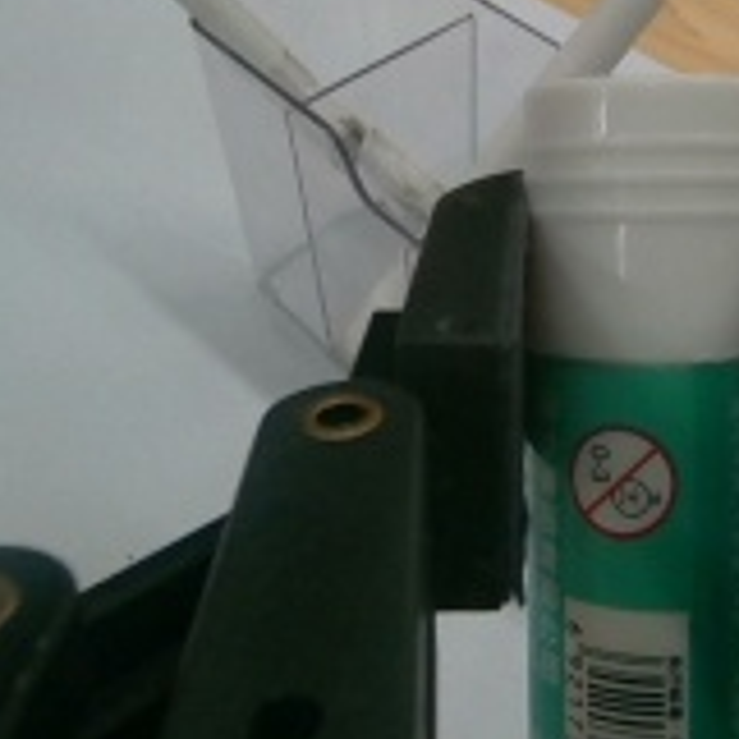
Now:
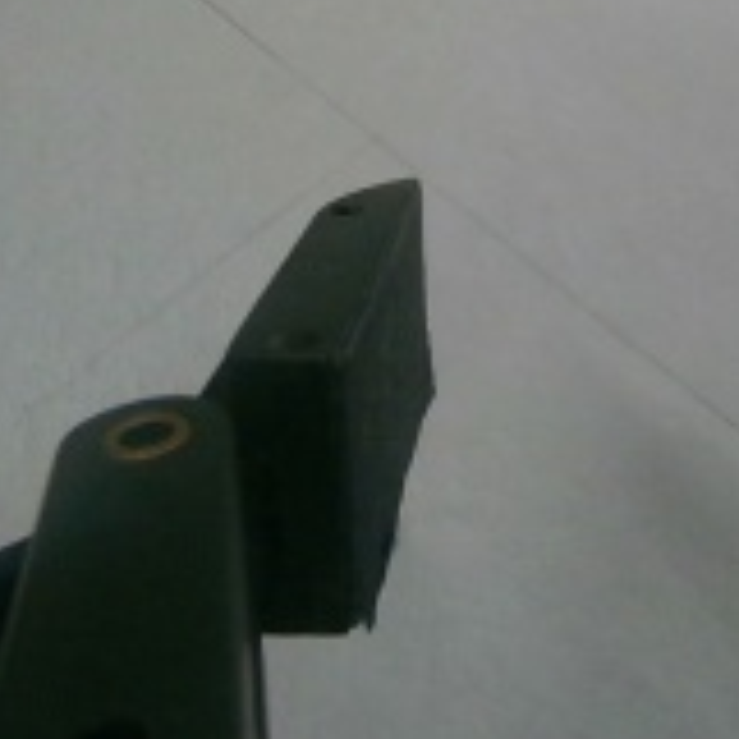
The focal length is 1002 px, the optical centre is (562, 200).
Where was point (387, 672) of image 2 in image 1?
out of view
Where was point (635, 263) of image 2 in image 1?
out of view
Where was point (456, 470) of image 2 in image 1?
out of view
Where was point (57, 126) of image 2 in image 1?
out of view
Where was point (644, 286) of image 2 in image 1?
out of view
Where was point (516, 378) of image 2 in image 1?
out of view
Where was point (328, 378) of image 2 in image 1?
on the gripper
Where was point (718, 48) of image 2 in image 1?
out of view
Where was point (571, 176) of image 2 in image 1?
out of view
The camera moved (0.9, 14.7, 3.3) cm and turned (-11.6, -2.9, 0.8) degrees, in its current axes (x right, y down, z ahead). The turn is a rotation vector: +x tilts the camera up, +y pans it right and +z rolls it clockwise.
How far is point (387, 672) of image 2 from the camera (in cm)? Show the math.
Match in image 1: out of view, so can't triangulate
Depth by eye: about 12.5 cm
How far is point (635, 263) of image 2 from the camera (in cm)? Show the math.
Match in image 1: out of view, so can't triangulate
Depth by eye: about 15.8 cm
